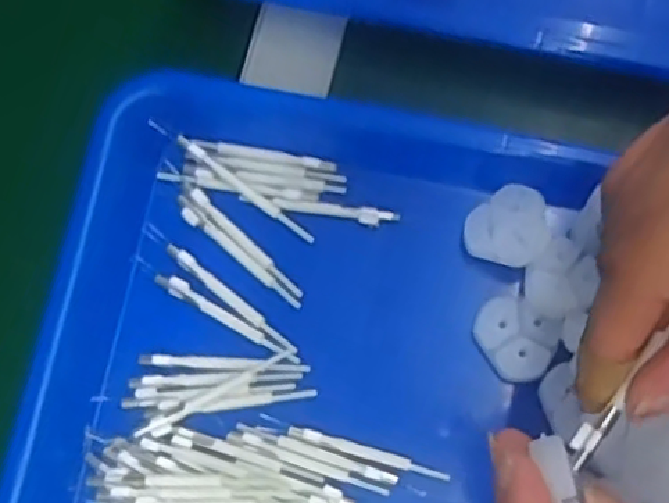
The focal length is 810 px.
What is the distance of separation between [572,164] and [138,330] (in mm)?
197

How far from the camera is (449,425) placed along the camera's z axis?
13.18 inches

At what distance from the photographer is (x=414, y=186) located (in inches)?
14.33

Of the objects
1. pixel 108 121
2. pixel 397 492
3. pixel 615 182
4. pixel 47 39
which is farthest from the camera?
pixel 47 39

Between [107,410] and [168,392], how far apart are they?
0.026 meters

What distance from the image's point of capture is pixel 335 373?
1.127 feet

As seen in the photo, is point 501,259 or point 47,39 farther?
point 47,39

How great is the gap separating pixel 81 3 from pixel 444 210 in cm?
66.4

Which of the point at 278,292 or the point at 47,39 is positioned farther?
the point at 47,39

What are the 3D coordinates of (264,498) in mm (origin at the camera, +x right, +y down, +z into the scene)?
(-28, 100, 325)

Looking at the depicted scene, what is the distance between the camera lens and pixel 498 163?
1.129ft

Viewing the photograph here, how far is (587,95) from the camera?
1.251 ft

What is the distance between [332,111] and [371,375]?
0.371 ft

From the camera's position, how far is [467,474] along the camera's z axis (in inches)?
12.89

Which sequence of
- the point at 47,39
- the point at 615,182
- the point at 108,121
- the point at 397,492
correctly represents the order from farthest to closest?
the point at 47,39 > the point at 108,121 > the point at 397,492 > the point at 615,182

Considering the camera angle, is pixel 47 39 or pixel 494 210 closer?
pixel 494 210

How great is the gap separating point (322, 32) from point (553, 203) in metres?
0.130

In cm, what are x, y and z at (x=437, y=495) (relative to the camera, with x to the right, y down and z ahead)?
(4.3, 10.2, 32.6)

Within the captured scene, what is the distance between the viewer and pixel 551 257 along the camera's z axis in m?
0.333

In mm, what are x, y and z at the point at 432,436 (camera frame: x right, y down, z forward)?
(41, 78, 333)

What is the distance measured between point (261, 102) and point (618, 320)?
0.646ft

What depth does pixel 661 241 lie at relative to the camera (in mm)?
210

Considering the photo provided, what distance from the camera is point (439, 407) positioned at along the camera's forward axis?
33.7 centimetres
